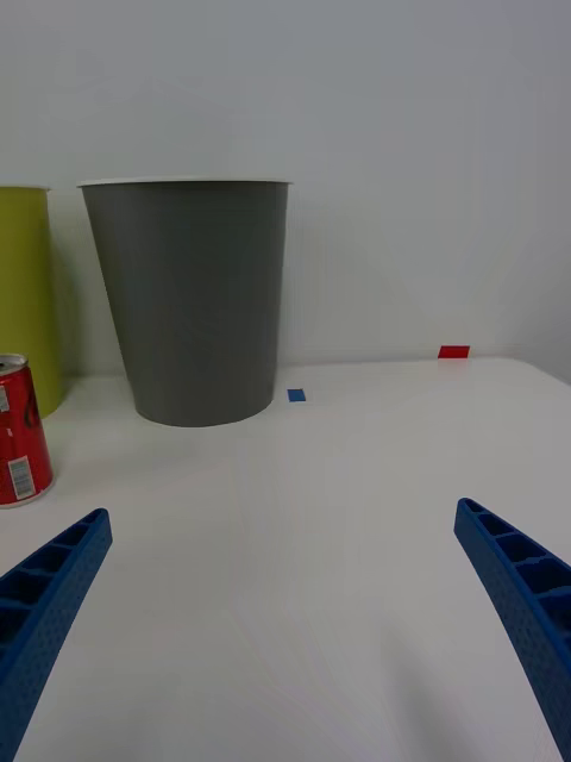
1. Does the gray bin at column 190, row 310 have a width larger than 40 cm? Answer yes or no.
No
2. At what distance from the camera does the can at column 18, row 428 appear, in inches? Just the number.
13.0
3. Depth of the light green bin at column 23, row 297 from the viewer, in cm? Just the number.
44.1
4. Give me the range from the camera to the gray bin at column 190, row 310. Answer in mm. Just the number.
416
